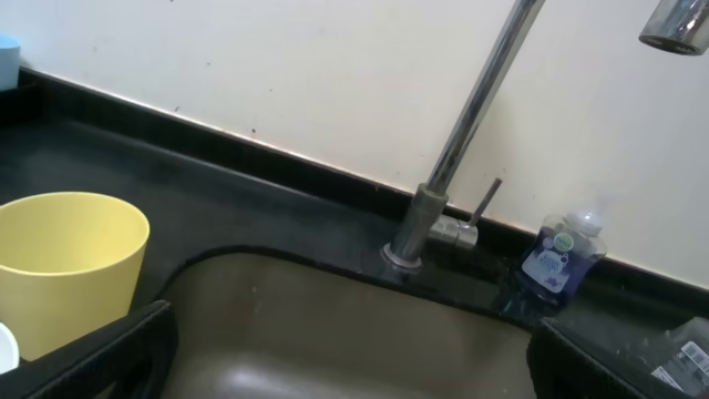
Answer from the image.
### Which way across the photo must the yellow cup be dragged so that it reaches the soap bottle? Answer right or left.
right

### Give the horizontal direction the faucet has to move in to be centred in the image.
left

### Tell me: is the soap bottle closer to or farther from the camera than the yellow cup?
farther

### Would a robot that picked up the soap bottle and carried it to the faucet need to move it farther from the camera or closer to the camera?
closer

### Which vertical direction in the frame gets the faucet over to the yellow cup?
down

